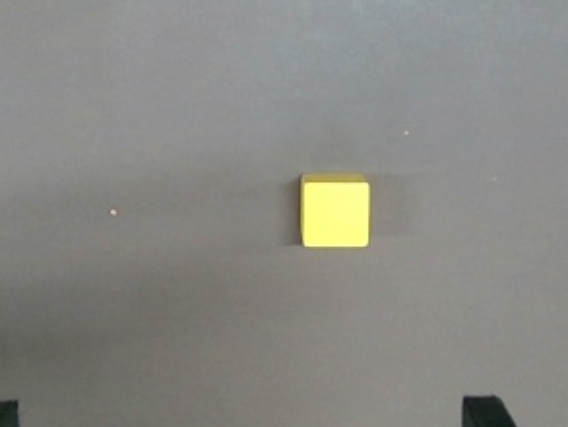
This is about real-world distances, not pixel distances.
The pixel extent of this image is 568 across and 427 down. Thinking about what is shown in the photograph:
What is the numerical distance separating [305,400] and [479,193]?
22.6cm

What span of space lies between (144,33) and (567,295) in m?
0.41

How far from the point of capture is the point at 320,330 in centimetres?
63.5

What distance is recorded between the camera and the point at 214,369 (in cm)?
64.2

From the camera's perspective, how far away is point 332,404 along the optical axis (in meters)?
0.65

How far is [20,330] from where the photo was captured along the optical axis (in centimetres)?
63.5

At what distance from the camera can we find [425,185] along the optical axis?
609mm

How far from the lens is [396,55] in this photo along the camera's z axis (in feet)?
1.93

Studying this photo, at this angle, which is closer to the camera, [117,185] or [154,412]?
[117,185]

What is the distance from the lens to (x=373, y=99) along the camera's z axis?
1.950 ft

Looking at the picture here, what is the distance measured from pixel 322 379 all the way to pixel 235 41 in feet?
0.95

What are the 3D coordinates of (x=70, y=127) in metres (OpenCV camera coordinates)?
(-0.171, -0.070, 0.599)

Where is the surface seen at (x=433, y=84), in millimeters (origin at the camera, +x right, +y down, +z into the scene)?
(119, -103, 592)

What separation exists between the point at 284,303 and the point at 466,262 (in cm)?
15.4

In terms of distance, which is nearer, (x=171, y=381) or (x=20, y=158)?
(x=20, y=158)

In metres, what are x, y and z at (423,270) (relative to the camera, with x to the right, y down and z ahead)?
(0.115, 0.046, 0.624)

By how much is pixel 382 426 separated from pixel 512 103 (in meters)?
0.29

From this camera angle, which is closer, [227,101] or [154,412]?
[227,101]

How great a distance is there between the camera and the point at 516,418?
65.1cm

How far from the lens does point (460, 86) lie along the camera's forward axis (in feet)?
1.94

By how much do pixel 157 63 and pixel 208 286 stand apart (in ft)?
0.61
